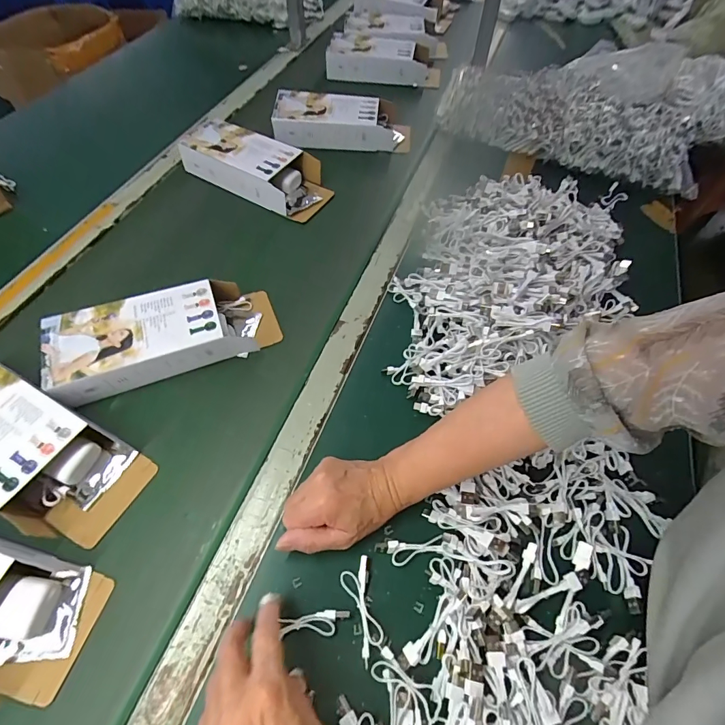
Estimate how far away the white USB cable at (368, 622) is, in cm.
34.6
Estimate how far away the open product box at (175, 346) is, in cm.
48.1
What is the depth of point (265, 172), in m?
0.641
